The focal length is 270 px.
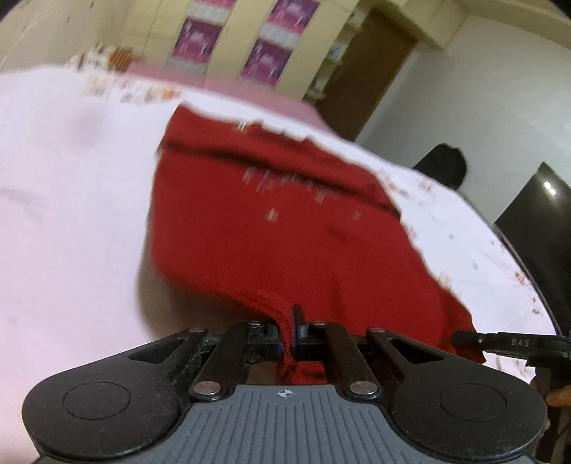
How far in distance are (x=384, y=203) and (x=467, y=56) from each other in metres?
3.01

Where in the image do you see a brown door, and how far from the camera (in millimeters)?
(375, 82), 2858 millimeters

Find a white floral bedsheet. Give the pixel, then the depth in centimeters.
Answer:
[71, 214], 17.6 centimeters

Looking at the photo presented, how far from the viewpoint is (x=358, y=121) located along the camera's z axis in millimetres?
3280

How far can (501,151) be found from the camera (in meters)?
1.70

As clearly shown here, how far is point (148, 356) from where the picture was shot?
2.91 inches

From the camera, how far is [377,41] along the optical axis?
7.840 feet

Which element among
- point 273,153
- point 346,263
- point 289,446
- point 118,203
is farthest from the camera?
point 273,153

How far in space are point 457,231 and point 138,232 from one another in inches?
27.43

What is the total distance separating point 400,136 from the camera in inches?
113.09

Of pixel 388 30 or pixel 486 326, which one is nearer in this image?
pixel 486 326

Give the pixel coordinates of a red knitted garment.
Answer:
[271, 221]

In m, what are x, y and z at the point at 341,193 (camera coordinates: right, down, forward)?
(0.092, -0.084, 0.429)

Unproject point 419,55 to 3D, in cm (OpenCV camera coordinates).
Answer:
(171.4, -243.9, 245.6)

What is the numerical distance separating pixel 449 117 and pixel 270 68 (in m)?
1.93

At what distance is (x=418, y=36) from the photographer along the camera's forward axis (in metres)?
2.17

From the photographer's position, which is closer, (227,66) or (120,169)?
(120,169)

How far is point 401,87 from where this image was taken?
9.201 ft

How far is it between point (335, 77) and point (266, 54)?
103.4 centimetres

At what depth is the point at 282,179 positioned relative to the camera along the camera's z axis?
37.5 centimetres
